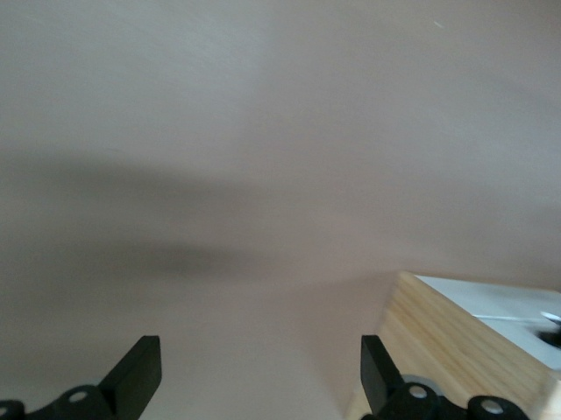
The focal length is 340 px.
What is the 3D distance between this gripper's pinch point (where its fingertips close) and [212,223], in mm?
200

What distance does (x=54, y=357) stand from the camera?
33.8 centimetres

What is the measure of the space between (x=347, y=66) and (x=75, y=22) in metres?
0.240

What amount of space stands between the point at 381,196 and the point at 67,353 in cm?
37.9

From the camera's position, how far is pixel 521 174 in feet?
1.541

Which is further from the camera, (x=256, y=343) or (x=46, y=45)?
(x=256, y=343)

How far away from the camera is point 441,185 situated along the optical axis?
430 mm

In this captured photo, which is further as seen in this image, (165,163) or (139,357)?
(165,163)

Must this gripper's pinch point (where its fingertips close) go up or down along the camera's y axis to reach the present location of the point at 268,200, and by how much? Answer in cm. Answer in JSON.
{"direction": "up", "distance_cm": 7.6}

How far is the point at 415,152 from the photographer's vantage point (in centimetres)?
40.1

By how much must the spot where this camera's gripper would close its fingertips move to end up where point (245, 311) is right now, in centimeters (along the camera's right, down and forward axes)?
(-3.3, 5.1, 22.9)

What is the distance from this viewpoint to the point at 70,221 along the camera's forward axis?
0.304 metres

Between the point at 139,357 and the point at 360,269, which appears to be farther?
the point at 360,269

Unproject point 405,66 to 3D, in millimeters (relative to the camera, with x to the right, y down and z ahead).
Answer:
(131, -158, 363)

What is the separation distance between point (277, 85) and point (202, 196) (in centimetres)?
13.0

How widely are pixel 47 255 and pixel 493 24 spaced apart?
0.522 metres

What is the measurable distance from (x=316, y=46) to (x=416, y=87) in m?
0.127

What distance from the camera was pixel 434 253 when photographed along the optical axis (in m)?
0.462

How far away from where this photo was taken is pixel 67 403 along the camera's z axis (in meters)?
0.099

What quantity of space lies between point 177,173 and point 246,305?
0.171 metres

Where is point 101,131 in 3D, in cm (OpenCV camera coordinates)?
(-15.6, -7.1, 29.0)

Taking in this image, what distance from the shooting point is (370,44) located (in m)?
0.342

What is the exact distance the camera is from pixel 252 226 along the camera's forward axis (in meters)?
0.363

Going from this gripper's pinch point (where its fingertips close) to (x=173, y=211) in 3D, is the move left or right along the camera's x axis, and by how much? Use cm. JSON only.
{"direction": "left", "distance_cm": 9.6}

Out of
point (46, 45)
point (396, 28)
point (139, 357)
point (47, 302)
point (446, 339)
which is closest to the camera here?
point (139, 357)

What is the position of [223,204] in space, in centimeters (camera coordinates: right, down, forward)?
(-6.0, -1.0, 34.5)

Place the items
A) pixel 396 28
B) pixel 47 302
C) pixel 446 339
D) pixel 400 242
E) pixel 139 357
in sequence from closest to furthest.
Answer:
pixel 139 357 → pixel 47 302 → pixel 396 28 → pixel 446 339 → pixel 400 242
